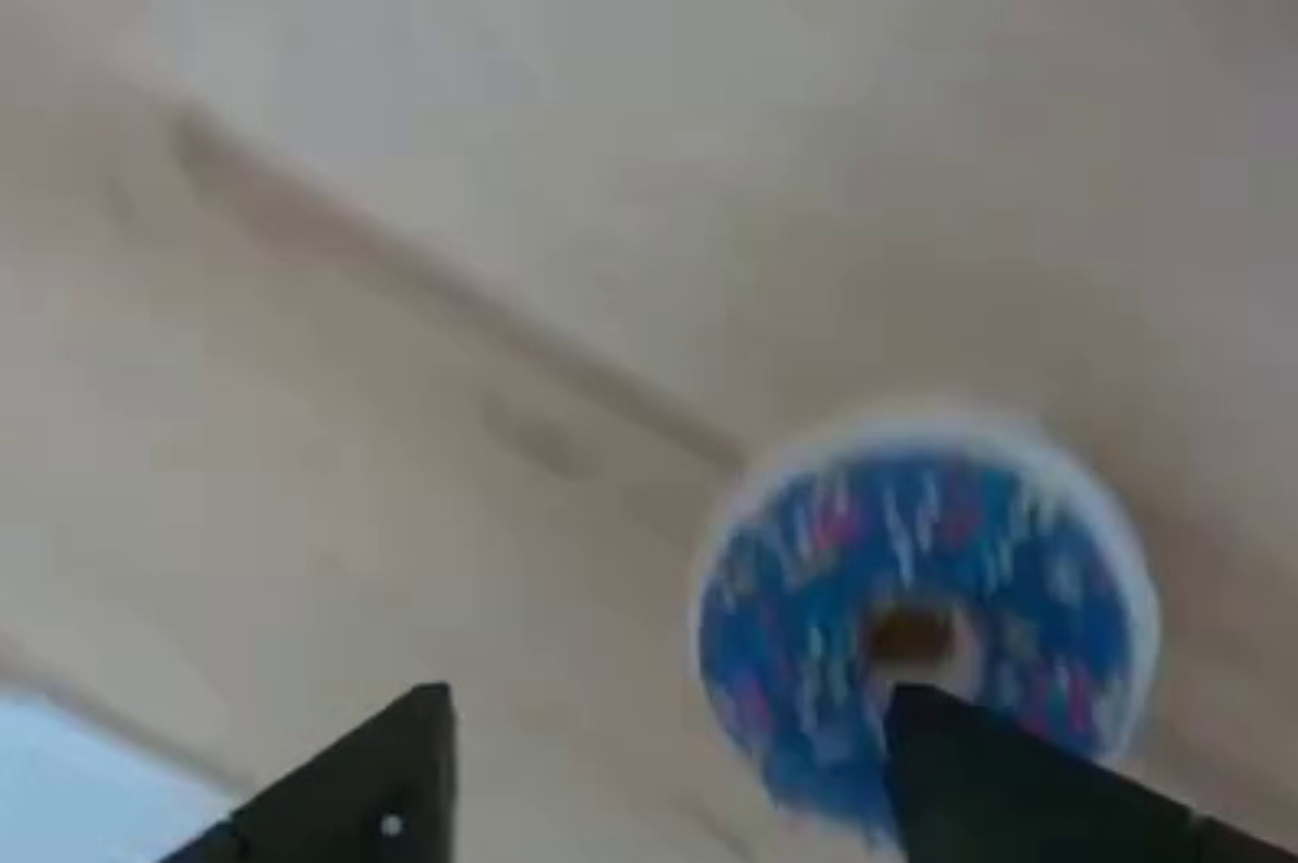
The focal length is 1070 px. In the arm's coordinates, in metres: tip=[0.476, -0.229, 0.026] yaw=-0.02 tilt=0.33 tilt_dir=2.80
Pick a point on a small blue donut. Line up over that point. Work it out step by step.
Small blue donut: pixel (923, 629)
Spot straight below the gripper: (699, 677)
Offset right in the picture ≈ 0.024 m
Offset up in the picture ≈ 0.008 m
Picture right, in the arm's axes = (cos(yaw), sin(yaw)) = (cos(-0.02), sin(-0.02)) = (1.000, -0.020)
Picture up, in the arm's axes = (-sin(yaw), cos(yaw)) = (0.020, 1.000)
Move = offset right × picture right + offset up × picture up = 0.024 × (1.000, -0.020) + 0.008 × (0.020, 1.000) = (0.024, 0.008) m
New position = tip + move = (0.476, -0.229) + (0.024, 0.008) = (0.500, -0.221) m
Length of the move = √(0.024² + 0.008²) = 0.025 m
Already lined up (within 0.02 m)? 0.025 ≥ 0.02, so no
